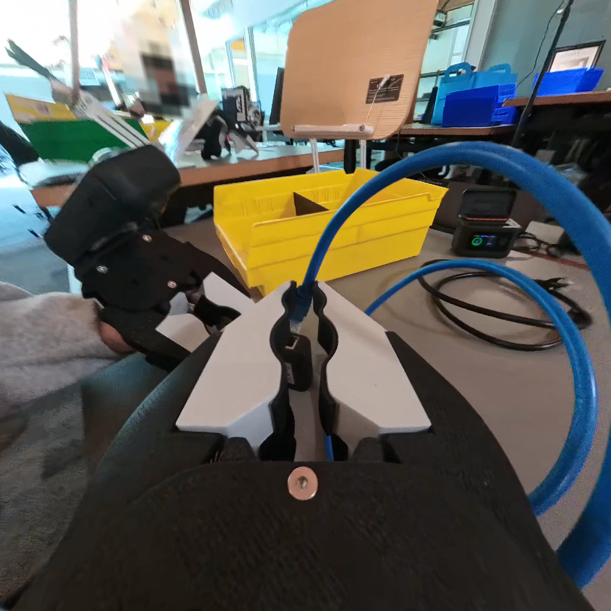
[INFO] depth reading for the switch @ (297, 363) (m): 0.20
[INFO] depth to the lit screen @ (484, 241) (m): 0.39
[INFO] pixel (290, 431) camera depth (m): 0.19
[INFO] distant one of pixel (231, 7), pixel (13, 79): pixel (231, 7)
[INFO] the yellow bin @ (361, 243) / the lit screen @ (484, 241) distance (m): 0.20
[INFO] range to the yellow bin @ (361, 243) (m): 0.34
